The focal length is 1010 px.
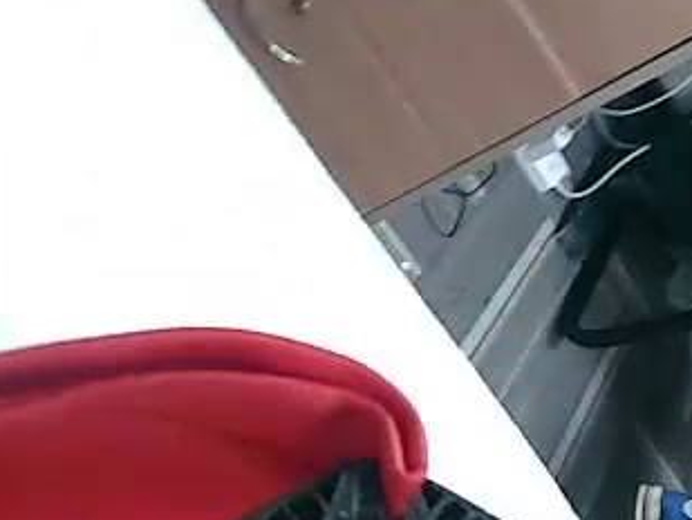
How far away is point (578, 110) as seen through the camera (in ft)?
3.56

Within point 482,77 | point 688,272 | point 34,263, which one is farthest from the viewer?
point 688,272

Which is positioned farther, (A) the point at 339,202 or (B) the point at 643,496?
(B) the point at 643,496

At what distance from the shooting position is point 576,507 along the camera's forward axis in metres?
1.47

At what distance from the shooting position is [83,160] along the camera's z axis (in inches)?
9.90

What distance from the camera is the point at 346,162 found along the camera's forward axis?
4.149ft

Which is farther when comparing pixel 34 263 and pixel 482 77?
pixel 482 77

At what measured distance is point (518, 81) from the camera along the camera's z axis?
3.612 feet

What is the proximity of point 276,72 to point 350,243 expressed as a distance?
3.179ft

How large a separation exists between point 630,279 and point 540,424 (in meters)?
0.41

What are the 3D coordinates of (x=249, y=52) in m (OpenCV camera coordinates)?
(-0.113, -0.245, 1.247)

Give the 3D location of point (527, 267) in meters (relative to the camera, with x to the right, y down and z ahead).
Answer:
(0.290, 0.011, 1.601)

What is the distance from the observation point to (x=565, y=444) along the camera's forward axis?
150.7 cm

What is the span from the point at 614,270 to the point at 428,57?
2.449 ft

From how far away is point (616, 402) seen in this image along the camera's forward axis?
1632 millimetres

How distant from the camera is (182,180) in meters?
0.27

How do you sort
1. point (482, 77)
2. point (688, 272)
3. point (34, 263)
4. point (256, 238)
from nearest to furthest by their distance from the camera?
point (34, 263) → point (256, 238) → point (482, 77) → point (688, 272)

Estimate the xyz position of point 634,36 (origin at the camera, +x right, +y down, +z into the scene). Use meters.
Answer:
(0.289, -0.223, 1.011)

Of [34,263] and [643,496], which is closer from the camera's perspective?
[34,263]

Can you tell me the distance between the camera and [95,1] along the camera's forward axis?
10.68 inches

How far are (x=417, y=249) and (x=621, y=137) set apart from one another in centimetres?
60.7

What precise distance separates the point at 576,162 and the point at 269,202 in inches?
61.64

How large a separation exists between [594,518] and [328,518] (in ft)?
4.81
